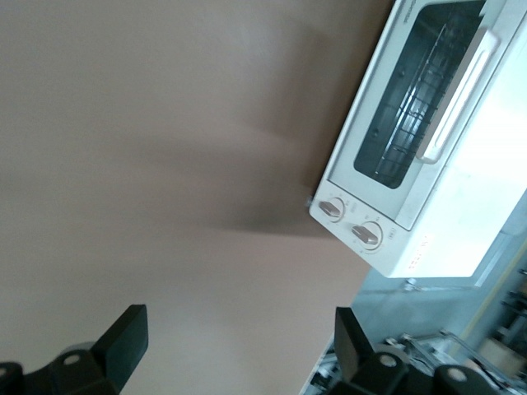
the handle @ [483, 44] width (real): 22 millimetres
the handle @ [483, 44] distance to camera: 304 millimetres
